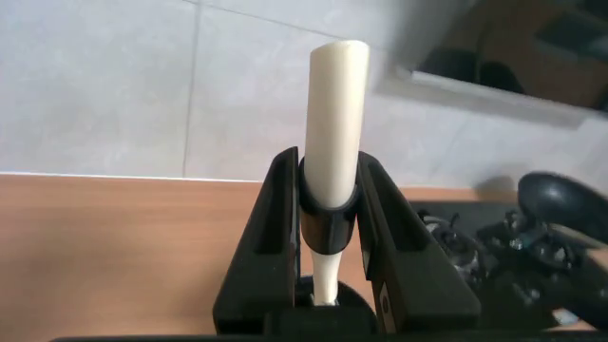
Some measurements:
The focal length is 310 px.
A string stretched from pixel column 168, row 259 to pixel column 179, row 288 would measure 7 centimeters.
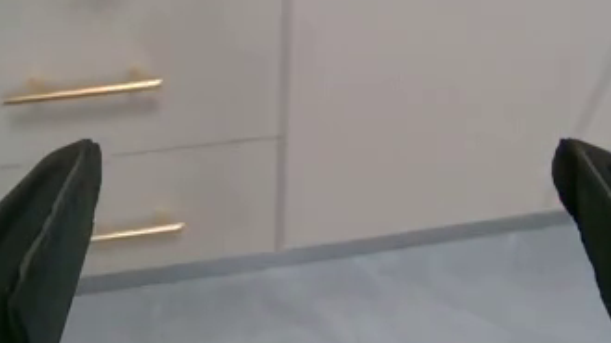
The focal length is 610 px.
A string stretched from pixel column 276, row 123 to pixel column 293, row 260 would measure 29 centimeters.
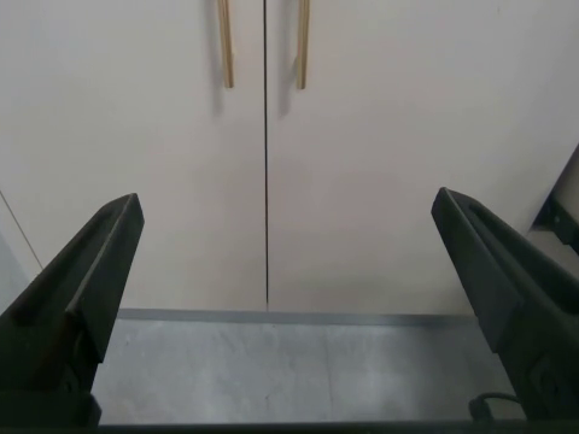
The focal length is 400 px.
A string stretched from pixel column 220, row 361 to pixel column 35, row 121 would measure 59 centimeters.
